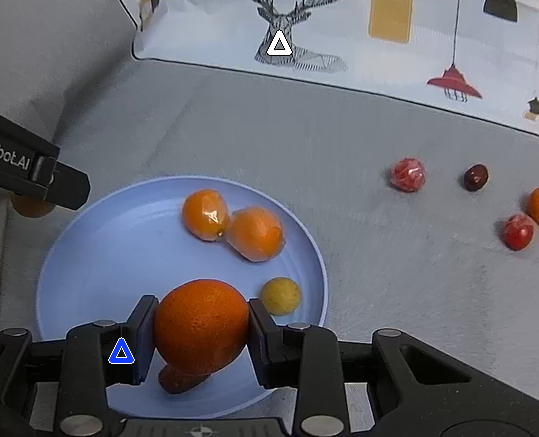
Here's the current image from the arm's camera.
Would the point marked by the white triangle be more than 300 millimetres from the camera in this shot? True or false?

True.

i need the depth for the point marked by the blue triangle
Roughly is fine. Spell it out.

Ninety-two millimetres.

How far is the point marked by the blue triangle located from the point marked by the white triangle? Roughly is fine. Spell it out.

Five hundred thirty-five millimetres.

